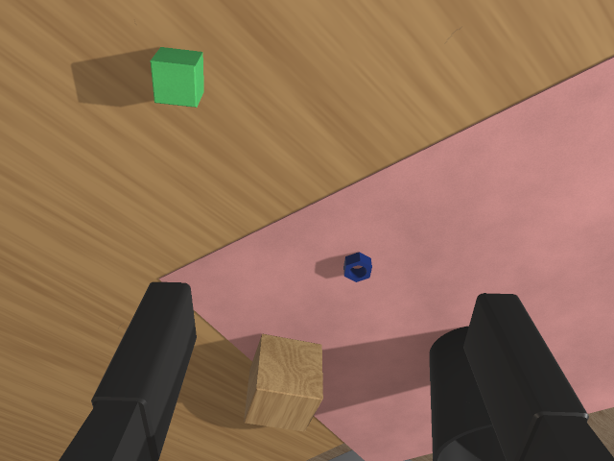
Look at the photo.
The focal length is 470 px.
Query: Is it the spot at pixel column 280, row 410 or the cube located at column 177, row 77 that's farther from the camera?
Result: spot at pixel column 280, row 410
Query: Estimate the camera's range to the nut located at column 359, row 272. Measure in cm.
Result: 29.3
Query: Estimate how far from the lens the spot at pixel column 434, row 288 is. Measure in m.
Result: 0.307
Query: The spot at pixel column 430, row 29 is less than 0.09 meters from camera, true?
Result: No
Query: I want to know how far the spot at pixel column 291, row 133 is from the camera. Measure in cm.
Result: 23.8
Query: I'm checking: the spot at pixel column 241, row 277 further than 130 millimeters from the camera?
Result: Yes
